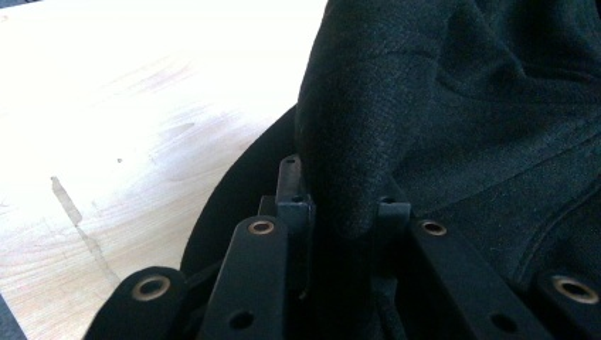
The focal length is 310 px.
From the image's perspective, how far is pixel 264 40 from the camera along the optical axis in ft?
1.429

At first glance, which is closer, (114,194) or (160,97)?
(114,194)

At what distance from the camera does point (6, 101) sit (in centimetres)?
31.9

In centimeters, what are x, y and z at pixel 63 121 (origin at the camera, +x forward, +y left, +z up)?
(33.3, 25.9, 5.4)

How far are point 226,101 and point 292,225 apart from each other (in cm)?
34.7

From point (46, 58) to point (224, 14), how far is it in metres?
0.217

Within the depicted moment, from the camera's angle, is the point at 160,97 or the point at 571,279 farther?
the point at 160,97

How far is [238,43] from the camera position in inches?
16.61

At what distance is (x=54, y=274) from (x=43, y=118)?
16.4 cm

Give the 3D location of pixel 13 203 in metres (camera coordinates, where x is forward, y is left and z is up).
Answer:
(0.304, 0.286, -0.033)

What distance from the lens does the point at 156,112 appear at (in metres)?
0.368

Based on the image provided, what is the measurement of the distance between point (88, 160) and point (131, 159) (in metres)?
0.041

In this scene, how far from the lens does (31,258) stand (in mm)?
300

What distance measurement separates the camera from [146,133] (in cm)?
35.9

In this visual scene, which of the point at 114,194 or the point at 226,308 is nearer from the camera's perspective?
the point at 226,308

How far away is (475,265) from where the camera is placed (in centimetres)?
6.2

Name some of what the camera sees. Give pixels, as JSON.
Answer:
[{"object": "dark cloth", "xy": [459, 106]}]

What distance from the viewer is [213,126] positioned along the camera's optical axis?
15.29 inches
